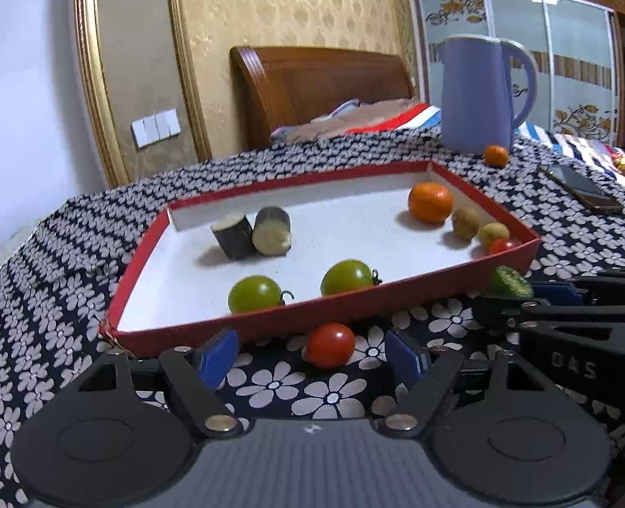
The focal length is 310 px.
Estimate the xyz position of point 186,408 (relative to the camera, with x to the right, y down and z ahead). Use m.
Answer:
(-0.030, 0.036, 0.062)

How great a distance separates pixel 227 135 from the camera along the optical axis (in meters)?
1.18

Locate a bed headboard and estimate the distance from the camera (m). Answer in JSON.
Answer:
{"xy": [323, 92], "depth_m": 1.453}

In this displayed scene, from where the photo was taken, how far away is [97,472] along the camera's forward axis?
0.117 feet

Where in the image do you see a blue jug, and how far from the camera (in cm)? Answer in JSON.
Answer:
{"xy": [479, 96], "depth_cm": 44.6}

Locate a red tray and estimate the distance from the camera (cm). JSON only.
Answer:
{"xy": [315, 310], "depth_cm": 17.3}

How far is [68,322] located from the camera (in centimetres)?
22.2

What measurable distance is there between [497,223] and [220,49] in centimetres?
127.2

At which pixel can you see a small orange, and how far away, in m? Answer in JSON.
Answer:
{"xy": [496, 156], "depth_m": 0.418}

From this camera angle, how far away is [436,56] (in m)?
2.83

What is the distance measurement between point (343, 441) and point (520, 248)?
0.670ft

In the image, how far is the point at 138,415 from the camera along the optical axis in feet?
0.18

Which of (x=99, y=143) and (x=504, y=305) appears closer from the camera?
(x=504, y=305)

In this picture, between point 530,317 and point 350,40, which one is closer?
point 530,317

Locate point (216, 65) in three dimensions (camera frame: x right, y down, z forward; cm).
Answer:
(-38.9, -77.0, 104.3)

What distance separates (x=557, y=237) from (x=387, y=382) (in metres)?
0.25

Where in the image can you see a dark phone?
(580,189)

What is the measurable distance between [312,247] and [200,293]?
4.15 inches

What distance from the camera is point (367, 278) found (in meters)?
0.19

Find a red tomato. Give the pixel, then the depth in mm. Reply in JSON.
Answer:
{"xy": [330, 345], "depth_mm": 160}

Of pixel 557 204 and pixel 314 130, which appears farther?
pixel 314 130

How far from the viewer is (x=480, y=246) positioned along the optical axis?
246 millimetres

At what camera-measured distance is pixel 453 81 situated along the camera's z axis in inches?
18.50
